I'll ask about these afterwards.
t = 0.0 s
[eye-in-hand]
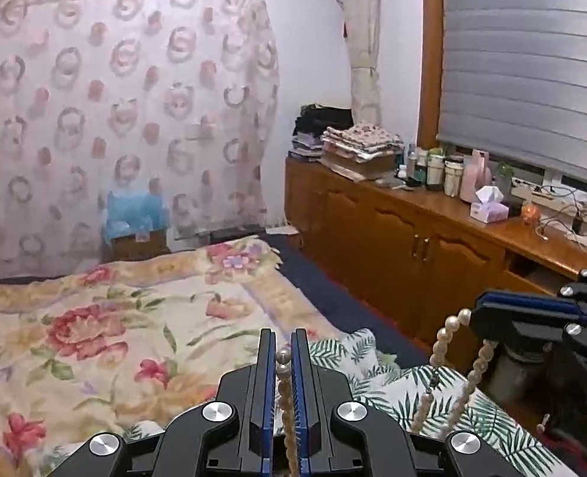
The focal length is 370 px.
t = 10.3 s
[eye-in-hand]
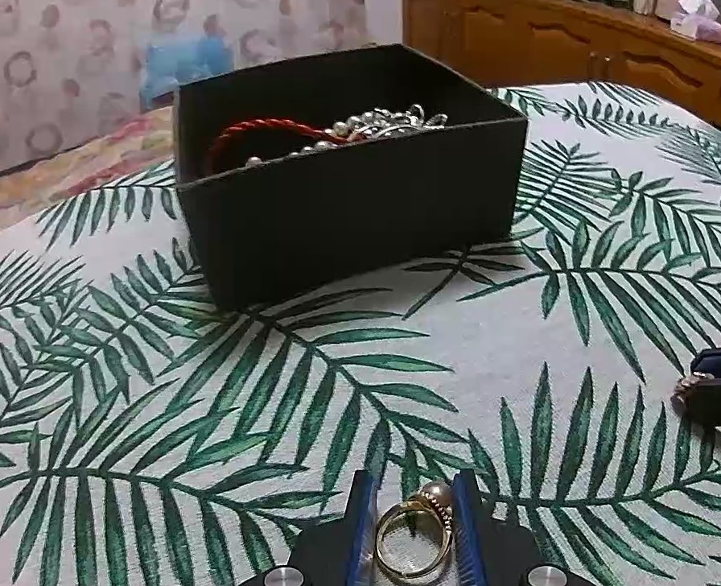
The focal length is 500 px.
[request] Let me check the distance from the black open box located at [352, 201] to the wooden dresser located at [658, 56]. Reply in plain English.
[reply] From the black open box located at [352, 201] to the wooden dresser located at [658, 56] it is 131.5cm.
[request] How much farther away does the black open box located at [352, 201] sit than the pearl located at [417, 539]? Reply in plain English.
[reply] Measured from the camera, the black open box located at [352, 201] sits behind the pearl located at [417, 539] by 5.5cm.
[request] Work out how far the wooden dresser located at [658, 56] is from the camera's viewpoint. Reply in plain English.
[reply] The wooden dresser located at [658, 56] has a depth from the camera of 103.8cm.
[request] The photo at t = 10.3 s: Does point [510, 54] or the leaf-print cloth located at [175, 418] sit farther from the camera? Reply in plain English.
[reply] Ranking point [510, 54] and the leaf-print cloth located at [175, 418] by depth, the farther comes out as point [510, 54].
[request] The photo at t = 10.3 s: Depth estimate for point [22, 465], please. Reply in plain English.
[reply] Point [22, 465] lies at roughly 14.0cm from the camera.
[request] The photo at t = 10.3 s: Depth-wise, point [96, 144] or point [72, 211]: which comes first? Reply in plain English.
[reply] Of point [96, 144] and point [72, 211], the one in front from the camera's view is point [72, 211].
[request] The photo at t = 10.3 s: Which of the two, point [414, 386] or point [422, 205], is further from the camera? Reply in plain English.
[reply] Between point [414, 386] and point [422, 205], the object deeper in the scene is point [422, 205].
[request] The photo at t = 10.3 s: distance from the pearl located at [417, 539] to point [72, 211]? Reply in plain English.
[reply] The pearl located at [417, 539] and point [72, 211] are 27.1cm apart.
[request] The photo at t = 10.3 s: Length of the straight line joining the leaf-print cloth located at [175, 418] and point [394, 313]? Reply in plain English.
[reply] distance from the leaf-print cloth located at [175, 418] to point [394, 313] is roughly 8.5cm
